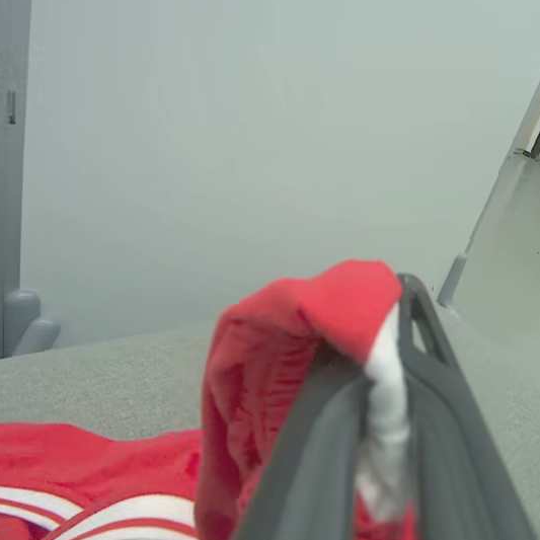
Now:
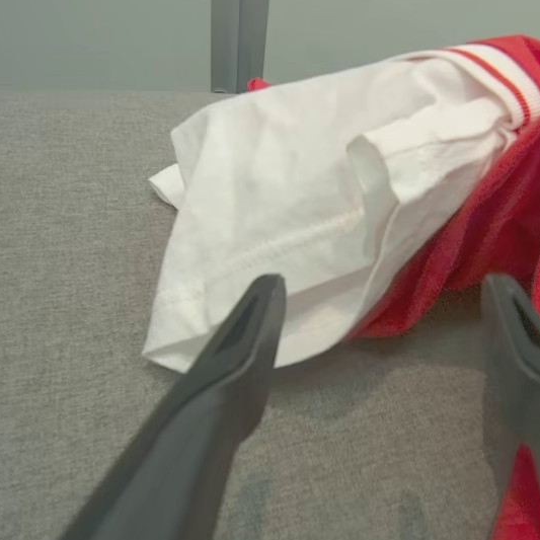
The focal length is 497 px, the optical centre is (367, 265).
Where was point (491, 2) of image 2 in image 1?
[263, 190]
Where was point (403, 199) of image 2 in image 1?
out of view
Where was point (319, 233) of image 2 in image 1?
out of view
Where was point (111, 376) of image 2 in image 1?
out of view
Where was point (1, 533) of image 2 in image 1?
out of view
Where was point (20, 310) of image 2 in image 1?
out of view
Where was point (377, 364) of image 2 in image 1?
out of view
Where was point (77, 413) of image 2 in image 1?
out of view
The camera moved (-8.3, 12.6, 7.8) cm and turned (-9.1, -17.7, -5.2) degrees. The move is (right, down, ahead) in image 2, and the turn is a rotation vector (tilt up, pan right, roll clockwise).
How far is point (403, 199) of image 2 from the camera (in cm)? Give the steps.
Same point in image 1: out of view, so can't triangulate
Estimated depth ≈ 12.1 cm
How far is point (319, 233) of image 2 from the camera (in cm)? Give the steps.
Same point in image 1: out of view, so can't triangulate
Estimated depth ≈ 14.2 cm
